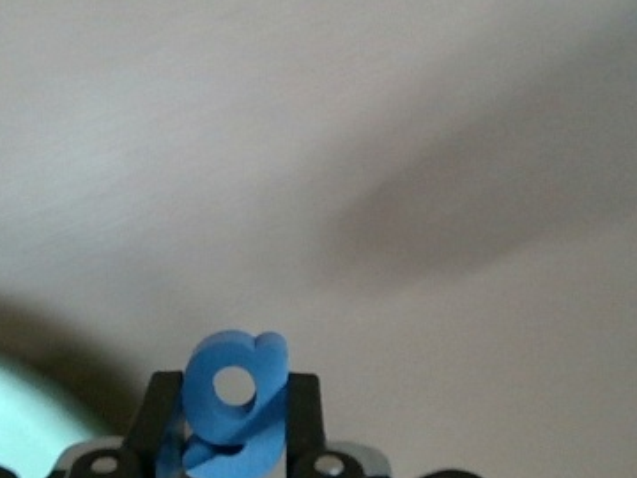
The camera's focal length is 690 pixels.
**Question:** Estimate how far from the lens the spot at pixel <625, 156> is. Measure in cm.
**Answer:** 20.3 centimetres

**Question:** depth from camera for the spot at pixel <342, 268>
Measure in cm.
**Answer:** 22.2 centimetres

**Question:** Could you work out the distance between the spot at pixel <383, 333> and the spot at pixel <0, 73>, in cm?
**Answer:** 15.0 centimetres

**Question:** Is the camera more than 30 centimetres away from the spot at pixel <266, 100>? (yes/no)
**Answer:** no

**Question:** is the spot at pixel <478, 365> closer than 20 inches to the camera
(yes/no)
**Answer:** yes

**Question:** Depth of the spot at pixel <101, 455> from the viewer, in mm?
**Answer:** 121 millimetres

